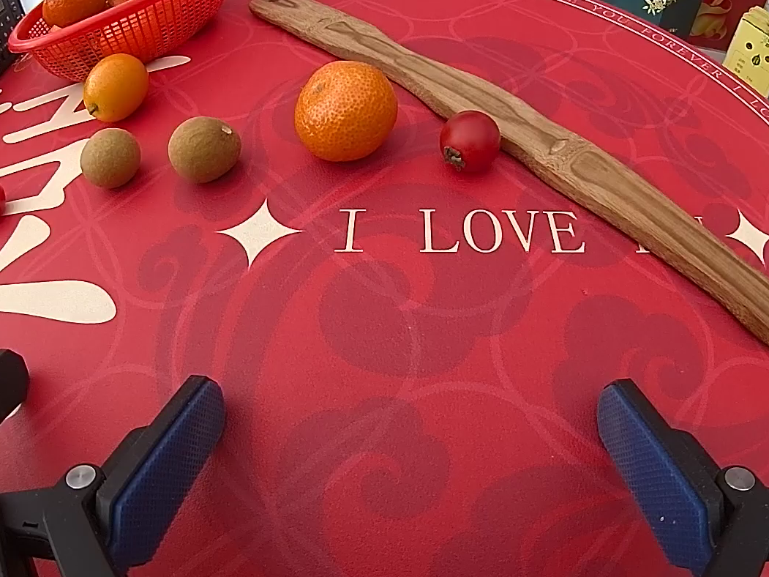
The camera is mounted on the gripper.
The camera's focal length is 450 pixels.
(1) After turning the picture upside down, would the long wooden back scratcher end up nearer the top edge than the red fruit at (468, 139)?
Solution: yes
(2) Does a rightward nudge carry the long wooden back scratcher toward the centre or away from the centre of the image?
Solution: away from the centre
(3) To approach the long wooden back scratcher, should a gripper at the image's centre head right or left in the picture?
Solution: right
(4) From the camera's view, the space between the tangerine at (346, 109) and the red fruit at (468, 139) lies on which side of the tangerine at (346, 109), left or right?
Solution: right
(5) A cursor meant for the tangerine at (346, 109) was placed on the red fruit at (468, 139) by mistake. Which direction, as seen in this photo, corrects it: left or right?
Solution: left
